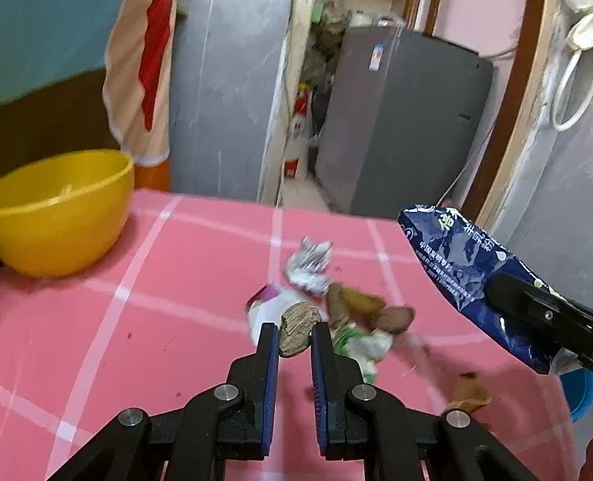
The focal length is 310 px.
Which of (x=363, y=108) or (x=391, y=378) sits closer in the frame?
(x=391, y=378)

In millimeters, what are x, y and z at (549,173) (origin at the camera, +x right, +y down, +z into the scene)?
(791, -220, 717)

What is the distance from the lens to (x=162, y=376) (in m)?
0.146

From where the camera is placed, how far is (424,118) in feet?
3.329

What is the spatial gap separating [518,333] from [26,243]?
27.9 centimetres

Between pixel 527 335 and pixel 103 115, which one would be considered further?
pixel 103 115

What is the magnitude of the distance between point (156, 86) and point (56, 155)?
0.222m

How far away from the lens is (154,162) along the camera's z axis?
0.445 meters

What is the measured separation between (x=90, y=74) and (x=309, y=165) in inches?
57.03

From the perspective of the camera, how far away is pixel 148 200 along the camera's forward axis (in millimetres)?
284

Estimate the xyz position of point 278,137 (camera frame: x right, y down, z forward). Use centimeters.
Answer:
(-3.9, -22.6, 65.7)

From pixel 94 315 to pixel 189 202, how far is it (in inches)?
6.39

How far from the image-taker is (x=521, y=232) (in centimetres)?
83.8

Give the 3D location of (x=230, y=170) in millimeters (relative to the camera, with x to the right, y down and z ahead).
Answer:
(-147, -157, 675)

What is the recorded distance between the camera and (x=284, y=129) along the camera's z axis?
2.139 ft

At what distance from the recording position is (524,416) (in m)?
0.149

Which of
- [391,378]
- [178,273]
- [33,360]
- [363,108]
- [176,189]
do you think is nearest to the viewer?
[33,360]

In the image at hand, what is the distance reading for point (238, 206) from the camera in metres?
0.312

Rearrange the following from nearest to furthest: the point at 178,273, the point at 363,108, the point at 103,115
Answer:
the point at 178,273
the point at 103,115
the point at 363,108

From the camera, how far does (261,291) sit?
0.687ft

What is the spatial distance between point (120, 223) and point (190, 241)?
0.205 feet

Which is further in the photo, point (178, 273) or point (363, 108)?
point (363, 108)

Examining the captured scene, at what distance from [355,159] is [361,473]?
44.40 inches
